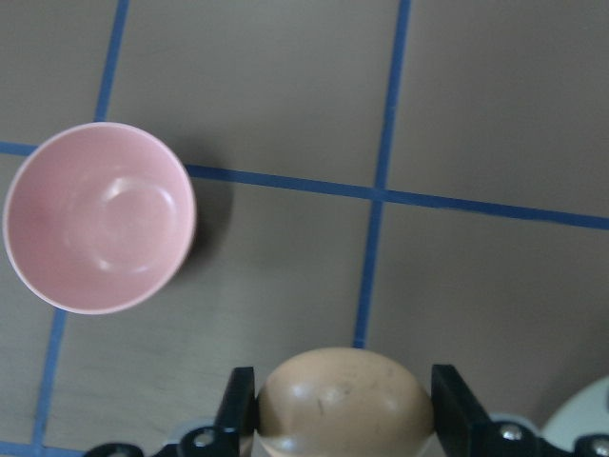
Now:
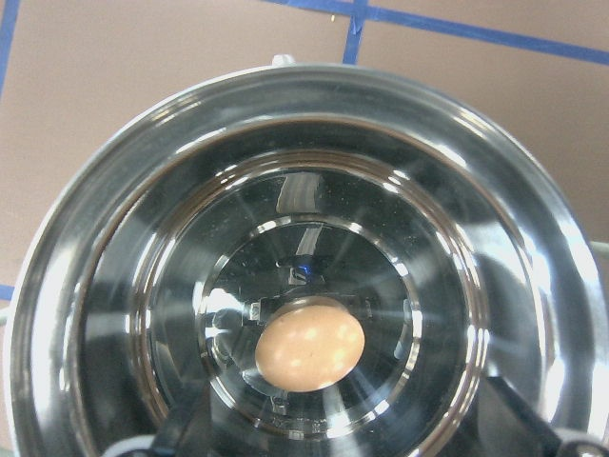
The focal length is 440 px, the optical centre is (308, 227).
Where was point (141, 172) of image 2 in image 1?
out of view
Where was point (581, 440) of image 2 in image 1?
on the gripper
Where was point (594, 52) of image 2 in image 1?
out of view
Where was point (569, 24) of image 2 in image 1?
out of view
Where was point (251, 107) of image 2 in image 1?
out of view
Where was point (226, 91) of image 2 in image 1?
out of view
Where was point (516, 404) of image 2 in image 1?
on the gripper
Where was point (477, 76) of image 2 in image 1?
out of view
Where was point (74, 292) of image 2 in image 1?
out of view
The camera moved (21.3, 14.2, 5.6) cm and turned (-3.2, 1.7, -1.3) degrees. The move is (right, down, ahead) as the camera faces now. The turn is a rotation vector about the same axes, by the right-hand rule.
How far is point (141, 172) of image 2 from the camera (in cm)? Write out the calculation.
Same point in image 1: out of view, so can't triangulate
Depth by eye ≈ 18.3 cm
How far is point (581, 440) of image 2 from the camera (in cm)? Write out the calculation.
Same point in image 1: it moves with the camera, so can't triangulate
Depth by eye ≈ 10.5 cm
